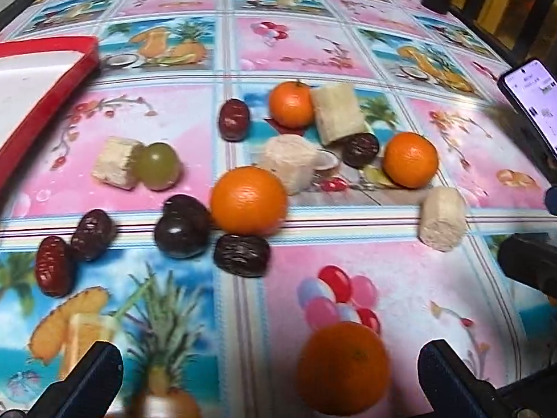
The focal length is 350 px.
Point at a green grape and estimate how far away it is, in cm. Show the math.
Location: (159, 162)
Edges: (139, 176), (178, 157)
Apparent span = sqrt((178 - 139)**2 + (176 - 157)**2) = 43 px
Real span ~ 2.3 cm
Depth = focal length * real span / apparent span = 350 * 2.3 / 43 = 18.7 cm
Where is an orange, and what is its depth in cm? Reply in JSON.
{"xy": [342, 370], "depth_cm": 11.5}
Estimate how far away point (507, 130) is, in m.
0.29
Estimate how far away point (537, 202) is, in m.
0.23
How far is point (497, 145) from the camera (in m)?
0.27
